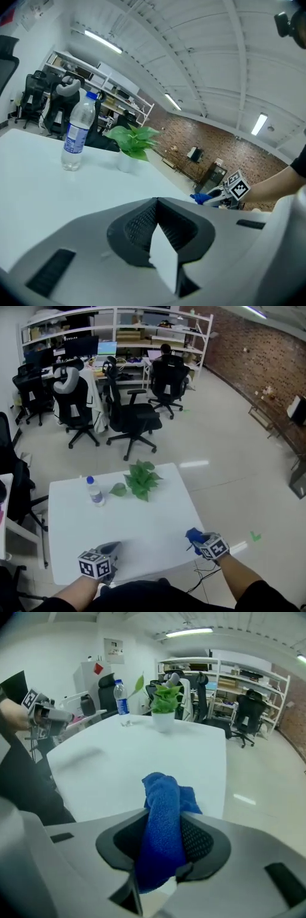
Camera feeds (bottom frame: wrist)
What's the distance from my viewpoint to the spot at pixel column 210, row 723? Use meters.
1.03 meters.
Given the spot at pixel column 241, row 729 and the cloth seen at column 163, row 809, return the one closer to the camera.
The cloth seen at column 163, row 809.
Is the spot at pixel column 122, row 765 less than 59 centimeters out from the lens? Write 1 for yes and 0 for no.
1
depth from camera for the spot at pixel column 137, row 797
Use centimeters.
19 centimeters.
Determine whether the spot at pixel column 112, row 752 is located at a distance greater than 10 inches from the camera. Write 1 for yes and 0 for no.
1
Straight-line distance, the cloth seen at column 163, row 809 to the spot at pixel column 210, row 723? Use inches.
52 inches.
